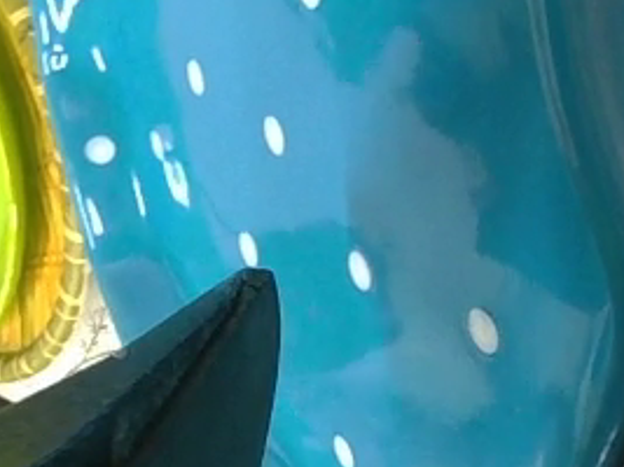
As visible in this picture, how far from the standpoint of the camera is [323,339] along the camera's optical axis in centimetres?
16.9

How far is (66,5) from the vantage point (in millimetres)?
209

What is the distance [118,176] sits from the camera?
0.21 m

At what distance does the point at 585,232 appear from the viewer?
0.11m

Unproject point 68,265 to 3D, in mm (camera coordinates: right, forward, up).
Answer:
(-65, 292, -8)

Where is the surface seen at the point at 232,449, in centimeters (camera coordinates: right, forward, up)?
(-0.9, 12.7, -2.6)

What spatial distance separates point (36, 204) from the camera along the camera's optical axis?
302 millimetres

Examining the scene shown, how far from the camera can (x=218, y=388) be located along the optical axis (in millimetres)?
120

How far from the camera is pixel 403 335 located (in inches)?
5.95

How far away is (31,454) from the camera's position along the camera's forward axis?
86mm

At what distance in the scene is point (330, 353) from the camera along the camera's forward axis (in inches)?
6.60

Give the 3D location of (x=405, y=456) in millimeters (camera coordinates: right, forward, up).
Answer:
(15, 157, -34)
